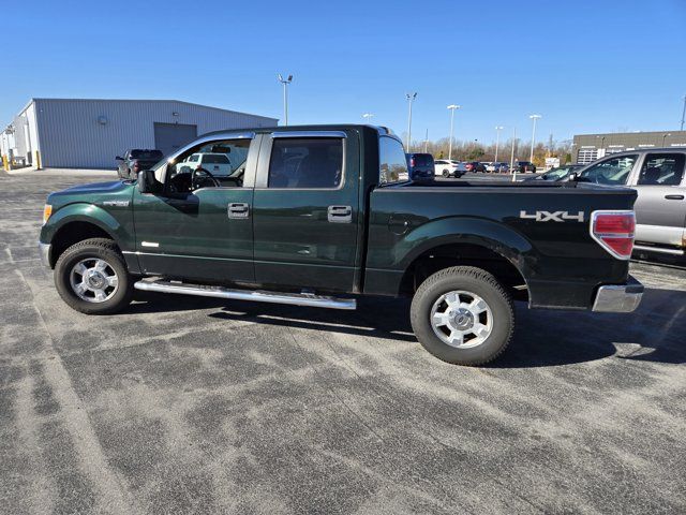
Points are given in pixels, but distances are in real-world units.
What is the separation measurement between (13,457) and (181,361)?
4.83ft

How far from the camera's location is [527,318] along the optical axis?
17.8 feet

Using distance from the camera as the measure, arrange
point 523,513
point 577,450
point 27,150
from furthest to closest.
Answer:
point 27,150
point 577,450
point 523,513

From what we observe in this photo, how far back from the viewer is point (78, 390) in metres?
3.55

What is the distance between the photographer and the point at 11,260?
788 centimetres

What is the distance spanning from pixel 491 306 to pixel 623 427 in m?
1.25

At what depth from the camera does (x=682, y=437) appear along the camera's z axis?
10.0 ft

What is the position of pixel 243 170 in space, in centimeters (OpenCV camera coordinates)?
(-104, -91, 496)

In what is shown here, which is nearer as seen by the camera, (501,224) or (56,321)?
(501,224)

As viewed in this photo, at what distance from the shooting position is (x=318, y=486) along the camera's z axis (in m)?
2.56

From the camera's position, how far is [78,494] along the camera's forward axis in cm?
247

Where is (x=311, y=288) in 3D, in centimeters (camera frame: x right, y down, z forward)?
(-30, 29, 454)

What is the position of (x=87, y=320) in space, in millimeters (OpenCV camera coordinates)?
(-2720, 667, 5059)

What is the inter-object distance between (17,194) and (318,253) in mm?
20700

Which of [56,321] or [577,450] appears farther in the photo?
[56,321]

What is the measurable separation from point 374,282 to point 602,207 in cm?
193

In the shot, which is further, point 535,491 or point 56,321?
point 56,321

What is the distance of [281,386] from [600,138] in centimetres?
6121

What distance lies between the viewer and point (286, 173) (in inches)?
177

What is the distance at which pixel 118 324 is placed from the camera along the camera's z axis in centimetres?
495

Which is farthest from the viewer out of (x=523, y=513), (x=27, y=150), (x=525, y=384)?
(x=27, y=150)

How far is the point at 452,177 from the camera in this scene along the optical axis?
159 feet

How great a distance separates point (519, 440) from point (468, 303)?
53.1 inches
